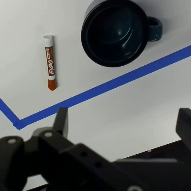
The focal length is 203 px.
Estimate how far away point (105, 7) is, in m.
0.285
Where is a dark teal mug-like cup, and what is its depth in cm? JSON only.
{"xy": [115, 32], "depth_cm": 37.8}
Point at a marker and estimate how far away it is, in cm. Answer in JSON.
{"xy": [50, 63], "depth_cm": 41.3}
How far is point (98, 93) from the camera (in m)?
0.472
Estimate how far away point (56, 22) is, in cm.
38.4
